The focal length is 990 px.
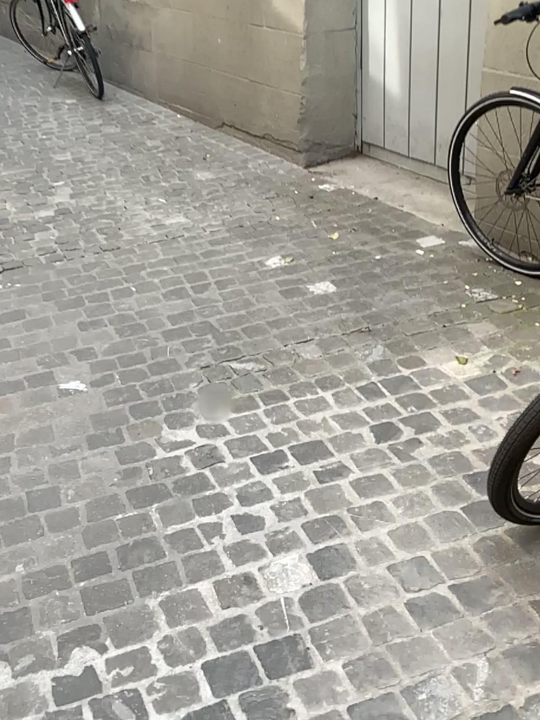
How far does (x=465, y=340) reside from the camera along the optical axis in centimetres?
320

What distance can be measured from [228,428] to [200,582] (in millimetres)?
641

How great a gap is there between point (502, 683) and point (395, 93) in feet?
11.5

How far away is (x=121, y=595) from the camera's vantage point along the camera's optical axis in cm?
224

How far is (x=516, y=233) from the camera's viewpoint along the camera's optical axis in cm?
380

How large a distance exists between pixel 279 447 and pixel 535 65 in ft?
6.17

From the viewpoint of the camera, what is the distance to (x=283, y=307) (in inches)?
139

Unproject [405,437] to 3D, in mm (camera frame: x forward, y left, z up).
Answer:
(2716, -366, -209)

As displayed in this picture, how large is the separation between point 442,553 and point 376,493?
0.90ft

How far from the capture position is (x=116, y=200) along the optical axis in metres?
4.72

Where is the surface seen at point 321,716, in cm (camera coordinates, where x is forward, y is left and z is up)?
(191, -10, -67)

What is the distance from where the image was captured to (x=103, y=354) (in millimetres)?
3280

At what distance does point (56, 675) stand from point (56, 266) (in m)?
2.26

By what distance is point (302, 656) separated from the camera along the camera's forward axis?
2048 millimetres

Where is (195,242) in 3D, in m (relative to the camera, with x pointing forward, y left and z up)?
(4.17, 0.31, 0.50)

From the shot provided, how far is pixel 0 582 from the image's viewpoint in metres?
2.30

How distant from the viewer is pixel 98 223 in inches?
174
